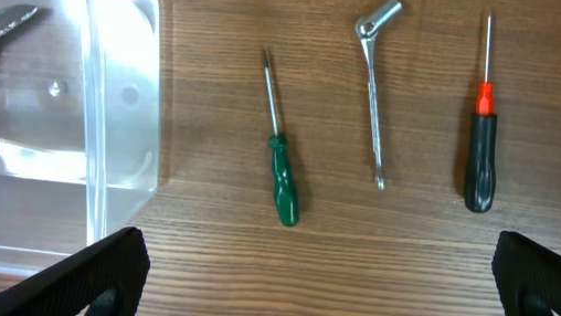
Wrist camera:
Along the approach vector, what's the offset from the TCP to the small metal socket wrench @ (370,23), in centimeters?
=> 19.0
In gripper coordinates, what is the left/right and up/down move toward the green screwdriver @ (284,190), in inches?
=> 1.2 left, 3.7 down
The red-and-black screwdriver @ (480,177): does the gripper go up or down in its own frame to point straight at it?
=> down
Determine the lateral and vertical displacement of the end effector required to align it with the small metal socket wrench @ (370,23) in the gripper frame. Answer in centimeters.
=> 3.4 right, 2.4 up
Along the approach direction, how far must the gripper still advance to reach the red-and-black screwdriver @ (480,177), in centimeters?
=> 15.0
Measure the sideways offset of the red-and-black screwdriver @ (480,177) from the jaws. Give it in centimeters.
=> 11.7 right
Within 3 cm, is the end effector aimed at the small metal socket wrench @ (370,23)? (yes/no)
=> No
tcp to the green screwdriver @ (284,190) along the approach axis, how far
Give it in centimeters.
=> 15.5
